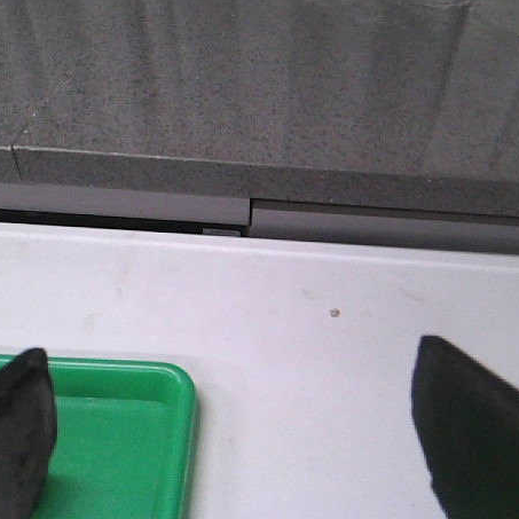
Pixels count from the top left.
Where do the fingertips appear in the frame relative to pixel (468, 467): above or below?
Above.

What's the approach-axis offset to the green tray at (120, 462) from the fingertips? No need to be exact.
221 millimetres.

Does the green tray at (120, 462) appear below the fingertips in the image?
Yes.

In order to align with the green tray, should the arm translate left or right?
Left.

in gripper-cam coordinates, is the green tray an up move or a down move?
Down.

